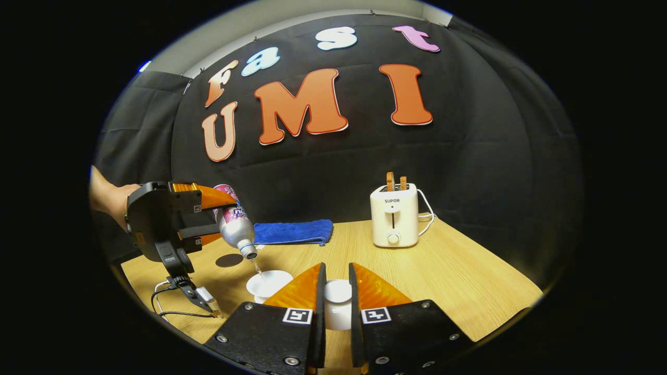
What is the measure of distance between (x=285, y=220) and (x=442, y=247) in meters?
0.556

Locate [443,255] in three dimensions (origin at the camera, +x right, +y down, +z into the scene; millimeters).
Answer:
(226, 150, 267)

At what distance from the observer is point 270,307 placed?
6.7cm

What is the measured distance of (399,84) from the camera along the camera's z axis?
1.367 ft

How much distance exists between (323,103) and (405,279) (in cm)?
58.8

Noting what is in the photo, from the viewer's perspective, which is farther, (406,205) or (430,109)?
(430,109)

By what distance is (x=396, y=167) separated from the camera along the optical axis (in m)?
0.512

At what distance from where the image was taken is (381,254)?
0.342 meters

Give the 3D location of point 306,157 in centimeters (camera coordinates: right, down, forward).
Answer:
(-9.4, -13.3, 54.8)

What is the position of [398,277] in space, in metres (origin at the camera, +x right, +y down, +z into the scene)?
(0.113, 0.172, 0.242)

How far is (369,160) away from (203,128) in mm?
795

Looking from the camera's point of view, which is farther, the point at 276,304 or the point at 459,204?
the point at 459,204

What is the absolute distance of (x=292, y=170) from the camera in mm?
569

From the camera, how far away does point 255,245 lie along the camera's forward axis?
0.468 meters

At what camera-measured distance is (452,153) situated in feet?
1.473

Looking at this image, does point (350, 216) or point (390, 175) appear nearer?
point (390, 175)

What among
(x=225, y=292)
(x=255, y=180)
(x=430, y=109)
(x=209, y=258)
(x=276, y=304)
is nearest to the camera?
(x=276, y=304)

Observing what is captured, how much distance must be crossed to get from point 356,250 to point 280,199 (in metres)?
0.370

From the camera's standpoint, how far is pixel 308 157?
1.792ft

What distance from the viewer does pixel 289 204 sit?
0.612m

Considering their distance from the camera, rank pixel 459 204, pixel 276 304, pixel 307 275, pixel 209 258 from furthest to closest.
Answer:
pixel 459 204 > pixel 209 258 > pixel 307 275 > pixel 276 304

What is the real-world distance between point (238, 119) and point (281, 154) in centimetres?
28.0

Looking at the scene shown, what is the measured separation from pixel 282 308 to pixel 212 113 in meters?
0.881
